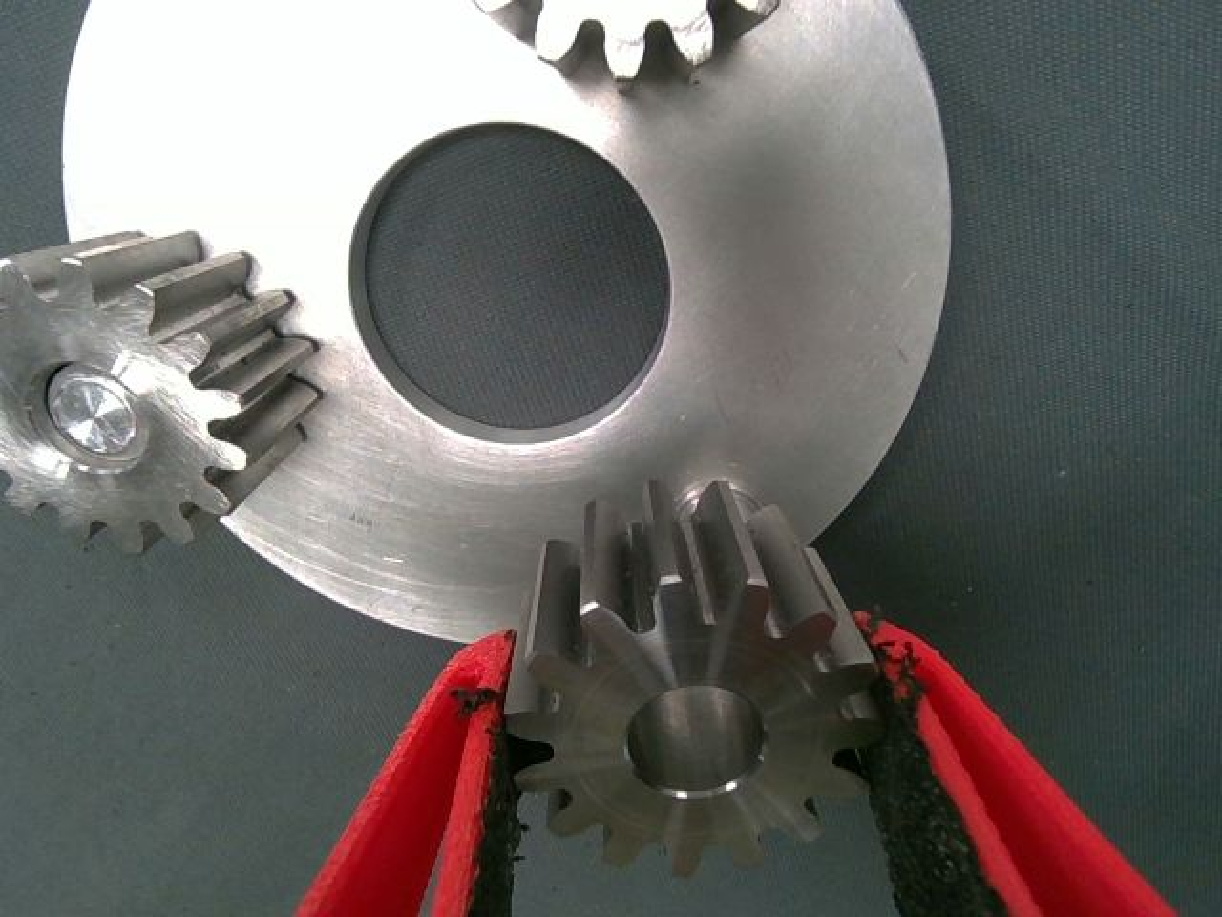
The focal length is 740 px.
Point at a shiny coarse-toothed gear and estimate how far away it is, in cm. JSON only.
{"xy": [149, 396], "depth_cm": 9.7}
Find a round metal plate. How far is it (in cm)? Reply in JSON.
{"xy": [243, 123], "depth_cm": 10.8}
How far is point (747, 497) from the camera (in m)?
0.131
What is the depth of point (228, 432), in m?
0.101
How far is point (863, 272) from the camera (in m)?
0.117
